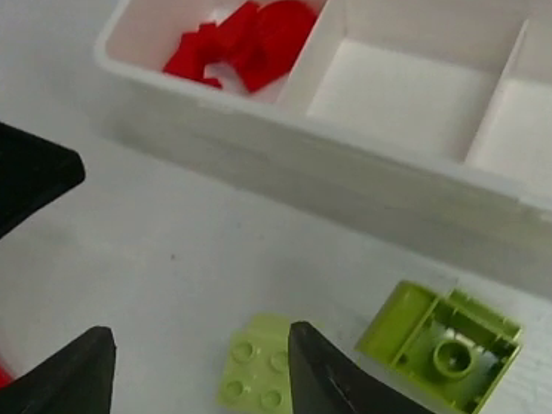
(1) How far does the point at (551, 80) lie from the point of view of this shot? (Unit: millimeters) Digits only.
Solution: 290
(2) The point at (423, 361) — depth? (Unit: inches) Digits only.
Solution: 8.0
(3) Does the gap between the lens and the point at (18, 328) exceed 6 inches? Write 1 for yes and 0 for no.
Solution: 1
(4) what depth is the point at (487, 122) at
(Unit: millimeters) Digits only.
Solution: 273
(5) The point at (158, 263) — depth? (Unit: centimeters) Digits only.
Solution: 29.9
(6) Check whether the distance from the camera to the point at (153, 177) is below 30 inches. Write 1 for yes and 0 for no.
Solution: 1
